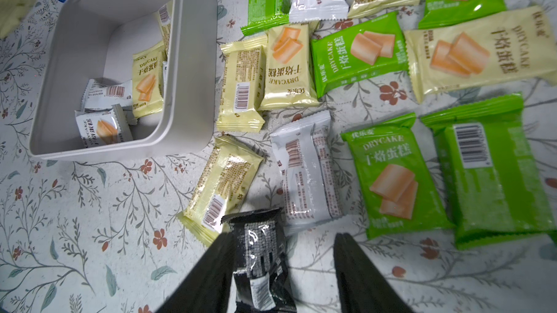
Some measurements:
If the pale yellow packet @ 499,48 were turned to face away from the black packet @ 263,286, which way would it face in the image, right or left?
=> right
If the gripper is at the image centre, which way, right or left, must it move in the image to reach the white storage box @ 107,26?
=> left
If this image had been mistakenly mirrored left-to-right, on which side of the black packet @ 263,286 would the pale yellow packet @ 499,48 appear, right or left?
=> left
